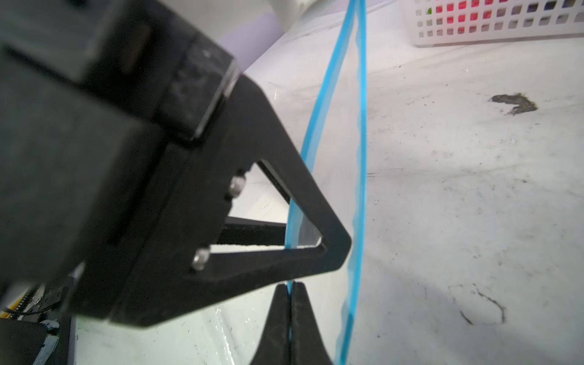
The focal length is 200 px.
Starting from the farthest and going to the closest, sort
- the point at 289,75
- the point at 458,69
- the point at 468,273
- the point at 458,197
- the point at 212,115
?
1. the point at 289,75
2. the point at 458,69
3. the point at 458,197
4. the point at 468,273
5. the point at 212,115

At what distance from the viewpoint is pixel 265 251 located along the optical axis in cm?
7.6

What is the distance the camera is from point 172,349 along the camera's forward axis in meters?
0.175

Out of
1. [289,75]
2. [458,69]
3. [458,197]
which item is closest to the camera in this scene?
[458,197]

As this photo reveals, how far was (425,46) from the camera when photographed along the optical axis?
0.909 feet

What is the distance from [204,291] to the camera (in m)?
0.058

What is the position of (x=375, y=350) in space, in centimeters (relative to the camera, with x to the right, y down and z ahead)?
(5.2, 9.8, 12.3)

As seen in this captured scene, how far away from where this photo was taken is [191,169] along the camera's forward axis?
0.049 meters

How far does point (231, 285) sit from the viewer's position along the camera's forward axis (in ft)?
0.209

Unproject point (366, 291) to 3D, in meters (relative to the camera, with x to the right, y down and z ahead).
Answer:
(0.054, 0.075, 0.142)

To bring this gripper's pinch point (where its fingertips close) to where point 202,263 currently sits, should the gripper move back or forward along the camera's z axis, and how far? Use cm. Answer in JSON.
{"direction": "back", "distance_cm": 3.7}

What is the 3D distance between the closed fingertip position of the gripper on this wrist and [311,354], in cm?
3.8

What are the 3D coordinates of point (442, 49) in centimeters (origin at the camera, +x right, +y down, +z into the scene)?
(19.6, -15.1, 26.1)

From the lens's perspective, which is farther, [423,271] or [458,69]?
[458,69]

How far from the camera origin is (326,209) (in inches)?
3.19

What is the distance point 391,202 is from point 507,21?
0.725 ft

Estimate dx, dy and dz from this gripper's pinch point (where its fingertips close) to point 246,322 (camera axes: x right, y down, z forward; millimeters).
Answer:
(-32, 59, 69)

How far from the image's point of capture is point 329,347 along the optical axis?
0.132m

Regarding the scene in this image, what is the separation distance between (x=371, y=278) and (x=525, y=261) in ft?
0.281

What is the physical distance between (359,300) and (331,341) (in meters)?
0.030

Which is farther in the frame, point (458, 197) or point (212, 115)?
point (458, 197)

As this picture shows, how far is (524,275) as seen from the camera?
115 mm

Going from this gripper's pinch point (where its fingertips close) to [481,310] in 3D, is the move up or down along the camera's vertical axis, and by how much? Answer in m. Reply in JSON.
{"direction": "down", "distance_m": 0.020}

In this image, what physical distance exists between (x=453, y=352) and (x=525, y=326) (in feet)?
0.122

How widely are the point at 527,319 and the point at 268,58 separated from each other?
1.861ft

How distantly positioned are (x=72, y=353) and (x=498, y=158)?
436mm

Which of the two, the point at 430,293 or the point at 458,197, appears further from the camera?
the point at 458,197
